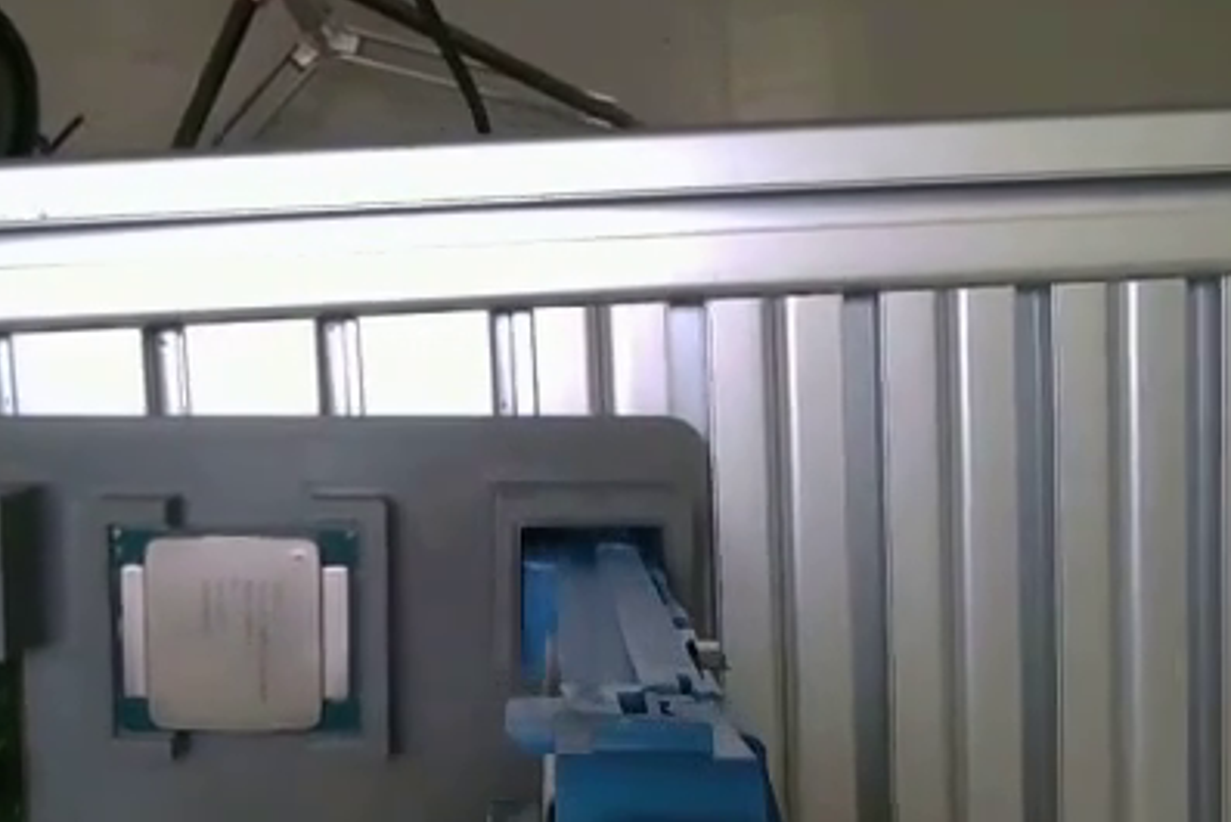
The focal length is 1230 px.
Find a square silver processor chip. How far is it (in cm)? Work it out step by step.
Pixel: (227, 603)
Edges: (234, 538), (234, 730)
Span in the image = 730 - 538 = 192 px
Real span ≈ 4.1 cm
Distance = focal length * real span / span in the image = 1230 * 4.1 / 192 = 26.3 cm
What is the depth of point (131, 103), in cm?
104.8
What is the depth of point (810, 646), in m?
0.286
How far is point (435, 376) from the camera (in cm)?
28.2
